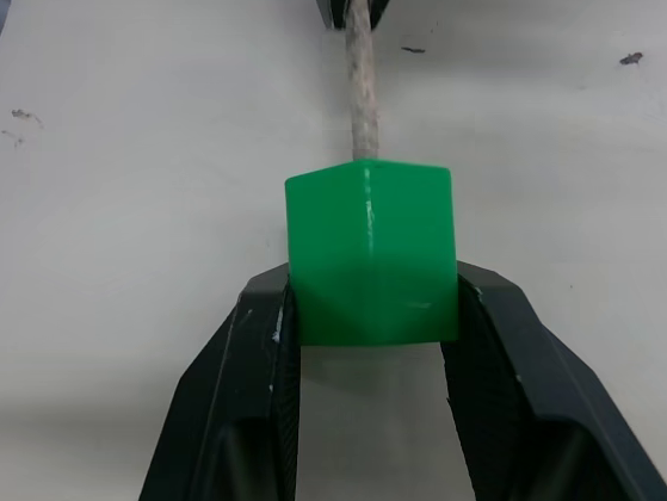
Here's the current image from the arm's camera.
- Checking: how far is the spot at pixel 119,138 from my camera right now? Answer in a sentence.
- The camera sees the spot at pixel 119,138 at a depth of 10.8 cm.
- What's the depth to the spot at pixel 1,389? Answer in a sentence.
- Along the camera's viewing axis, the spot at pixel 1,389 is 9.2 cm out.
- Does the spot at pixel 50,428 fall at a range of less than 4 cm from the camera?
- No.
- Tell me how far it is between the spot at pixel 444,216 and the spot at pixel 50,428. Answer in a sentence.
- As the crow flies, the spot at pixel 444,216 to the spot at pixel 50,428 is 8.7 cm.
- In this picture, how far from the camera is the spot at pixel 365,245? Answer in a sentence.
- In this image, the depth of the spot at pixel 365,245 is roughly 7.4 cm.
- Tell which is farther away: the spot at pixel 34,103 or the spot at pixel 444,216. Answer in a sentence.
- Of the pair the spot at pixel 34,103 and the spot at pixel 444,216, the one farther out is the spot at pixel 34,103.
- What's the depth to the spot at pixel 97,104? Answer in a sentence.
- The distance from the camera to the spot at pixel 97,104 is 11.0 cm.
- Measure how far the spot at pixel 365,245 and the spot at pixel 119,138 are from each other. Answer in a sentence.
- The straight-line distance between the spot at pixel 365,245 and the spot at pixel 119,138 is 7.0 cm.
